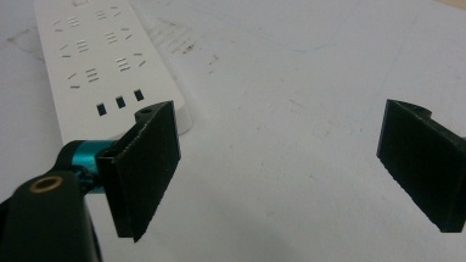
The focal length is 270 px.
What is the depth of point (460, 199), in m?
0.073
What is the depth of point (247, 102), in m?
0.239
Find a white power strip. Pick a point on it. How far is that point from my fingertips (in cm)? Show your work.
Where the fingertips would meet: at (278, 145), depth ≈ 11.2 cm
White power strip: at (110, 77), depth ≈ 21.4 cm
Forward = object depth - fingertip depth = 21.4 - 11.2 = 10.2 cm
Right of the fingertips ≈ -12.8 cm
Down from the fingertips ≈ -4.9 cm
Total distance = √(forward² + right² + down²) = √(10.2² + (-12.8)² + (-4.9)²) = 17.1 cm
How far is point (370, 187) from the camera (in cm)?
19.5
